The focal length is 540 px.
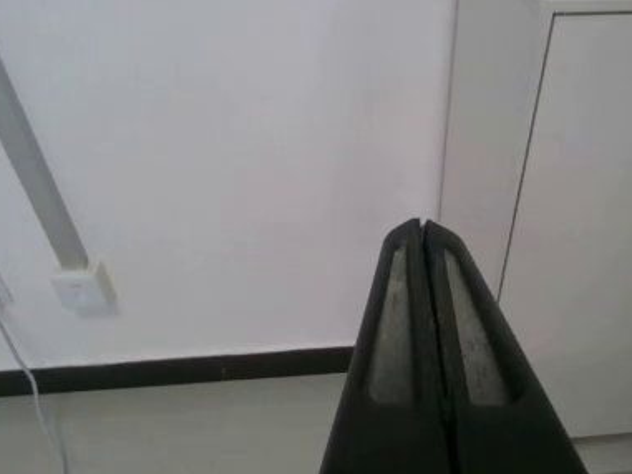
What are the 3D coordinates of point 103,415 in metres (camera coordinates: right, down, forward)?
(-0.349, 0.295, 0.911)

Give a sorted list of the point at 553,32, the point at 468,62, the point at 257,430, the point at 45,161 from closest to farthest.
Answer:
the point at 553,32 < the point at 468,62 < the point at 45,161 < the point at 257,430

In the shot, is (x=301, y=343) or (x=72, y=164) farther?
(x=301, y=343)

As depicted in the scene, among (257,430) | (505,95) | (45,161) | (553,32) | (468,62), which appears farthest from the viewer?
(257,430)

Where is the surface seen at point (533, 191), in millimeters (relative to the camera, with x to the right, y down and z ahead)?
(186, -39, 446)

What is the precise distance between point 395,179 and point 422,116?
0.10 metres

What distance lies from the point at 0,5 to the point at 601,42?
58.7cm

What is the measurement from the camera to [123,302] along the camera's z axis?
2.758 feet

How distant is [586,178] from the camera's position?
1.448 ft

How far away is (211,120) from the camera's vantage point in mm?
679

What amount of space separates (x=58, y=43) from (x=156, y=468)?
24.06 inches

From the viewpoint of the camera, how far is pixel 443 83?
25.93 inches

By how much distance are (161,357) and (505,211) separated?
25.59 inches

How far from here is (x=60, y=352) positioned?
897 mm

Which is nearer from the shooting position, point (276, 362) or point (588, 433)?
point (588, 433)

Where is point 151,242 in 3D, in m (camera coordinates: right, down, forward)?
(-0.228, 0.009, 0.780)

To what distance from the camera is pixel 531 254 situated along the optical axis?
1.608 feet

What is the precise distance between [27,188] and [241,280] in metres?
0.30

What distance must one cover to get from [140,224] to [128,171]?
0.266ft

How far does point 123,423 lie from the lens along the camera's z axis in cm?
90.0

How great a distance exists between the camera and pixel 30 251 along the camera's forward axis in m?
0.78

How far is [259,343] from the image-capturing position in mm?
906

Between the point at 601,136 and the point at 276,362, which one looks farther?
the point at 276,362
